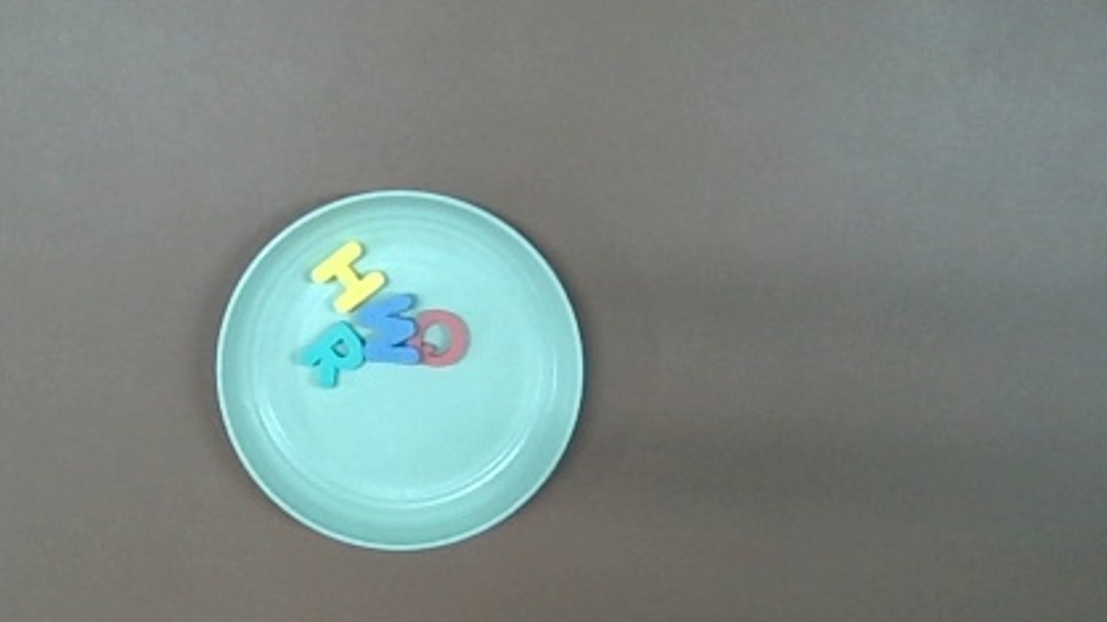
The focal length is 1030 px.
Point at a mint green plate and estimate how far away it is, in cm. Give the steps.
Position in the image: (406, 456)
Edge pixels: (218, 370), (581, 370)
Size in pixels = 581 - 218 = 363 px
True size ≈ 19.9 cm
Distance = focal length · true size / size in pixels = 1030 · 19.9 / 363 = 56.5 cm
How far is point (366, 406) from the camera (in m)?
0.585
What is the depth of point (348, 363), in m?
0.578
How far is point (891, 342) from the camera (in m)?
0.579
